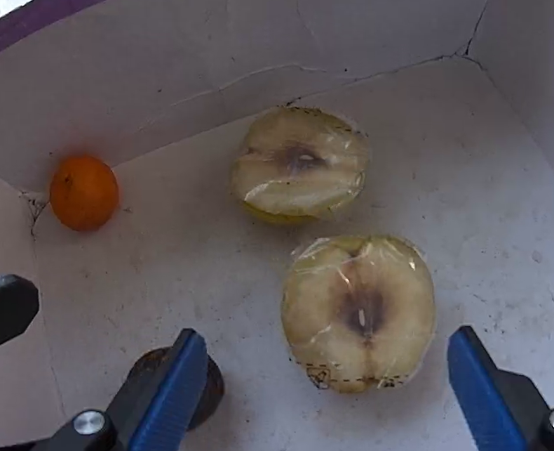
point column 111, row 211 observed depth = 210 millimetres.
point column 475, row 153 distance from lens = 214 millimetres.
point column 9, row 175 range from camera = 197 millimetres.
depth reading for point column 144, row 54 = 173 millimetres.
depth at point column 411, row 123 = 224 millimetres.
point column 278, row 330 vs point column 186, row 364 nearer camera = Point column 186, row 364.
